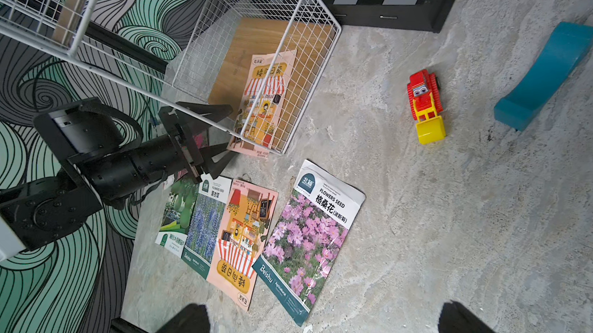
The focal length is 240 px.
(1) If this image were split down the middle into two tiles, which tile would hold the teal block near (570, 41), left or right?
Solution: right
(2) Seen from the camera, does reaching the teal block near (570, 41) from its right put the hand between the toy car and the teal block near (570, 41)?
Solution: no
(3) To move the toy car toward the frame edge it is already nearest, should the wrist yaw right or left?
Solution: left
